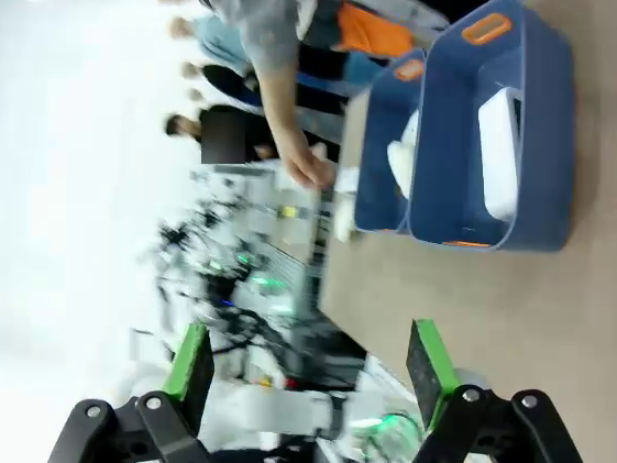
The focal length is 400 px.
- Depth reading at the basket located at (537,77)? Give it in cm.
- Around 32 cm.
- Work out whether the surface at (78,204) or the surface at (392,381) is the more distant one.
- The surface at (78,204).
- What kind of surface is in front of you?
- It is a plain tan or light brown tabletop.
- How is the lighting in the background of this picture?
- Very bright and washed out.
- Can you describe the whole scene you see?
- Your two black gripper fingers with green pads reach in over a tan table holding blue bins with orange handles, which have white items inside. A person's arm reaches in near the bins, and several people stand in the background. Behind the table is a blurry, cluttered area with equipment and some green lights, and the view is turned on its side.
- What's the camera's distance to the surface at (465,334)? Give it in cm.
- Around 49 cm.
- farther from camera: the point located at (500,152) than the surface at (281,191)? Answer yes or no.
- No.
